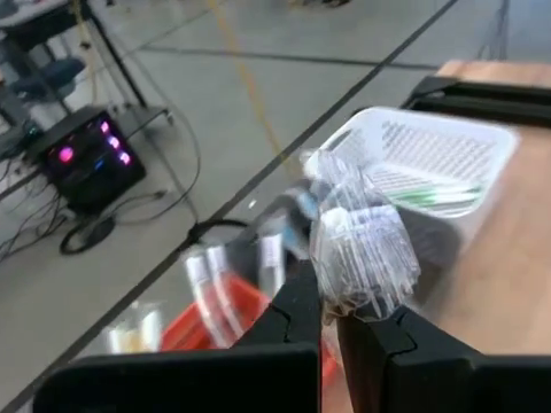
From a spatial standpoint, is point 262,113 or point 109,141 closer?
point 109,141

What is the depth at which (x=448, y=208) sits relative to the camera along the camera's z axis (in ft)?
1.41

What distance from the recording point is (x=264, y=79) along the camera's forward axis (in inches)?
122.02

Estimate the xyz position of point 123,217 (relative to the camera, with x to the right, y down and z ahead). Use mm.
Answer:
(-867, 63, 2164)

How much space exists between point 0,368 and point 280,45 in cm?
324.9

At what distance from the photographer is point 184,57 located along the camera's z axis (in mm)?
4082

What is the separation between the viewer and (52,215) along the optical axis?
2.41 m

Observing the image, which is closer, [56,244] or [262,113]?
[56,244]

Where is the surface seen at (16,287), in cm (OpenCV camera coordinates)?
(-134.9, 42.3, 198.6)

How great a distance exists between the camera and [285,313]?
0.238ft

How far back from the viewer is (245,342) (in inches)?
2.48

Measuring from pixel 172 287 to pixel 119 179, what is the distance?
3.401ft

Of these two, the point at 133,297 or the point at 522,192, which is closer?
the point at 522,192

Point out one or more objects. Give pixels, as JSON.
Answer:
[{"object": "clear-wrapped toothbrush", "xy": [359, 240]}]

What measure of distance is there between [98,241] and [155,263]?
48.7 cm

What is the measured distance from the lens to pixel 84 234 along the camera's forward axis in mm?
2151

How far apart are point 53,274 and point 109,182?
0.63m

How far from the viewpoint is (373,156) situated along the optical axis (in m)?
0.52
